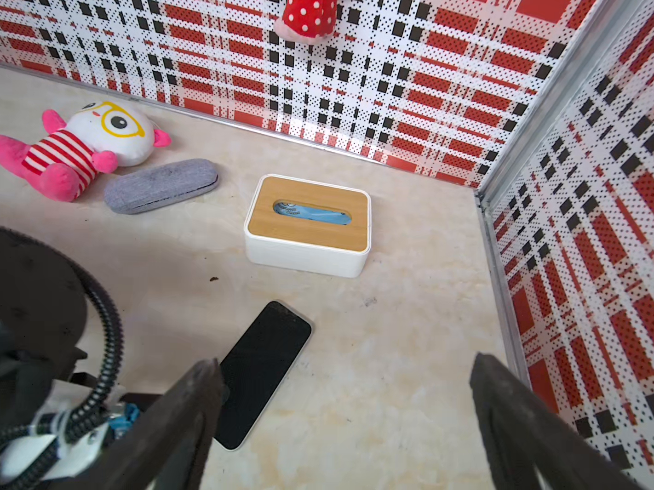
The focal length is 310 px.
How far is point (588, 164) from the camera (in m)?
0.454
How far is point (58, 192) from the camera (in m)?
0.435
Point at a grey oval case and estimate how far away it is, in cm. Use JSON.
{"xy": [159, 186], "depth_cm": 47.3}
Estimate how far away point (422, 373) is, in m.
0.403
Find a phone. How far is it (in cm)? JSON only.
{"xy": [257, 362], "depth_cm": 36.7}
